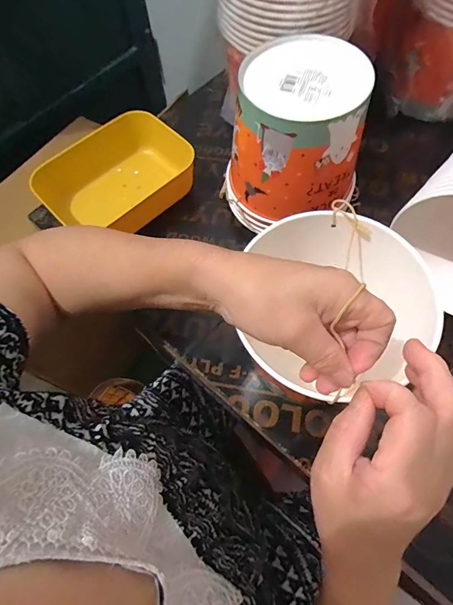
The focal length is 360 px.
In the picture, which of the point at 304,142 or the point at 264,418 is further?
the point at 264,418

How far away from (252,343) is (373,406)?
0.208 meters

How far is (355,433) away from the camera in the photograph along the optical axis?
0.730 ft

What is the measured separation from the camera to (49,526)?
0.206m

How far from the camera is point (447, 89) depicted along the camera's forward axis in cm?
50.1

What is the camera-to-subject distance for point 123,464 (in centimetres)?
27.0

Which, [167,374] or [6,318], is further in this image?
[167,374]

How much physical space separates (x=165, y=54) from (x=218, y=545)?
5.036 feet

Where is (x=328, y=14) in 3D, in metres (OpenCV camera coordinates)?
(0.107, -0.301, 0.374)

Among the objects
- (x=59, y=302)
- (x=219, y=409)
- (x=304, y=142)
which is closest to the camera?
(x=59, y=302)

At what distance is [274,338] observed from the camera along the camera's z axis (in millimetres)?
218

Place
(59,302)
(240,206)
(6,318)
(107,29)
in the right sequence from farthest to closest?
(107,29)
(240,206)
(59,302)
(6,318)

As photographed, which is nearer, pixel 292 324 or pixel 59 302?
pixel 292 324

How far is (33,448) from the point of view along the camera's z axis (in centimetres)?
23.2

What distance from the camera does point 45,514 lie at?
208 millimetres

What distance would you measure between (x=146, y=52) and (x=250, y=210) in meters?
1.294

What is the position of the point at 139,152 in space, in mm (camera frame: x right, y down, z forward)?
(-130, -225, 536)

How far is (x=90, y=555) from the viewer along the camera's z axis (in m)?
0.205

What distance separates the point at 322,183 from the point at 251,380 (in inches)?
9.07

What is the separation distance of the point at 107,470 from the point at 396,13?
0.636m

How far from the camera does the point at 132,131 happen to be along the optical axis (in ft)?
1.707

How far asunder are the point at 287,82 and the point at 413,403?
326 mm

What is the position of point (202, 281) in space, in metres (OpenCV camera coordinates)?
(-0.016, -0.014, 0.237)
